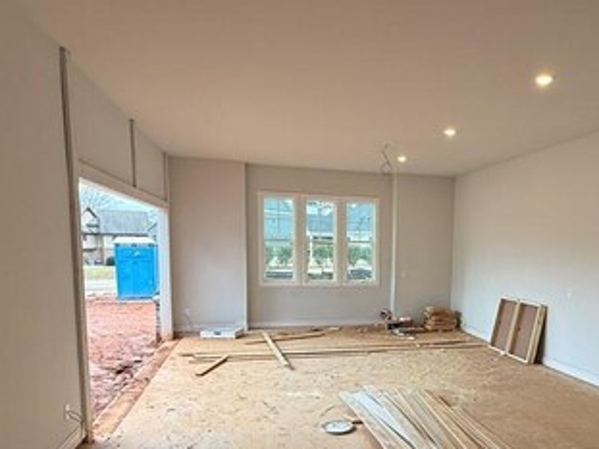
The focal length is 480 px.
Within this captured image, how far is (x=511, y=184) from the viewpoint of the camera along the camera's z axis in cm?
640

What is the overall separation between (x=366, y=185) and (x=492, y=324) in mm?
3094

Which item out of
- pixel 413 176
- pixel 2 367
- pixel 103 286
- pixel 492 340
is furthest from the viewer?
pixel 103 286

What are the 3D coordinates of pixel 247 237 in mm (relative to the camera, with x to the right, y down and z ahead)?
(-690, 286, 8031)

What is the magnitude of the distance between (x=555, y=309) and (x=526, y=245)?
103 centimetres

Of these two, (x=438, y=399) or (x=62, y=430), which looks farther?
(x=438, y=399)

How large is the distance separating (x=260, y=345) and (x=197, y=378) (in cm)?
160

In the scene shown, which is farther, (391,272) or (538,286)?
(391,272)

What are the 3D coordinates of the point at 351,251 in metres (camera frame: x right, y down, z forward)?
(0.95, 0.50, 8.28)

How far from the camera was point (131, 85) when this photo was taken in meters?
4.52

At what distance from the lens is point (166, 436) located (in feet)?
12.1

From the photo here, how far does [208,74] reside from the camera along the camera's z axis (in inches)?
161

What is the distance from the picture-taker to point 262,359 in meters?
6.00

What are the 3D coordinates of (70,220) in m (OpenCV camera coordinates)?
(-1.40, 0.03, 3.66)

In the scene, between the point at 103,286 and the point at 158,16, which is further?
the point at 103,286

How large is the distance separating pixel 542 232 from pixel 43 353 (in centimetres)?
517

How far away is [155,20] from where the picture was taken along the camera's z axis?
3.23m

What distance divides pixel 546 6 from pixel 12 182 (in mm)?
2858

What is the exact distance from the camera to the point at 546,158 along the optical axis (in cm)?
564

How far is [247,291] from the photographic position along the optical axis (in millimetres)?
7972

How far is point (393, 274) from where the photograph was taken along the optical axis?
8144 millimetres

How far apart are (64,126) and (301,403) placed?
2.67 meters

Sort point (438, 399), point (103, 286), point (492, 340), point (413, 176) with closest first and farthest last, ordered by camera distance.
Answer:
point (438, 399)
point (492, 340)
point (413, 176)
point (103, 286)
